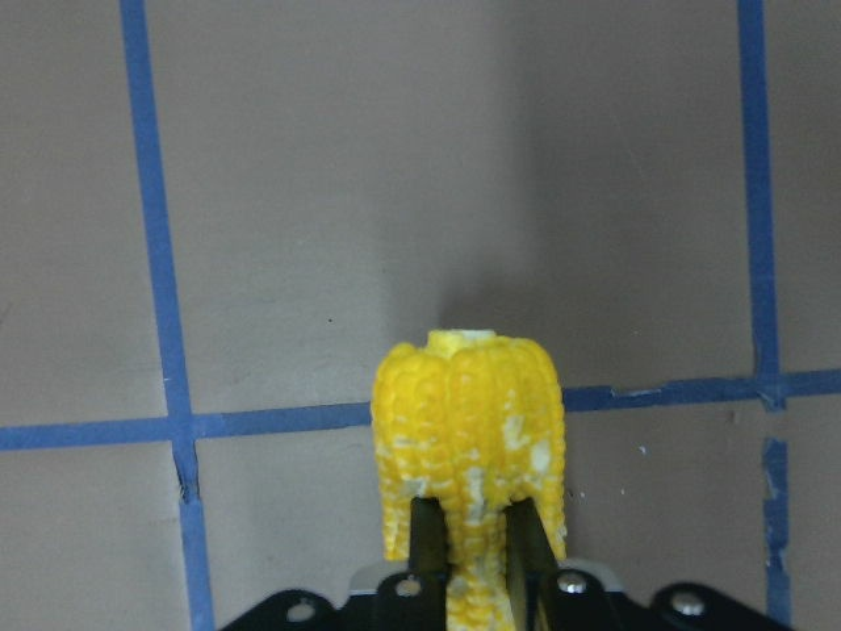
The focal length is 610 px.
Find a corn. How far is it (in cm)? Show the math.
Position in the image: (465, 406)
Edge pixels: (380, 480), (561, 480)
Apparent size = 561 - 380 = 181 px
Actual size: about 4.7 cm
Depth = focal length * actual size / apparent size = 610 * 4.7 / 181 = 15.8 cm
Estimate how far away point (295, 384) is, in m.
0.258
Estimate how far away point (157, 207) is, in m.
0.252
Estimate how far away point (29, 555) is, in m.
0.268
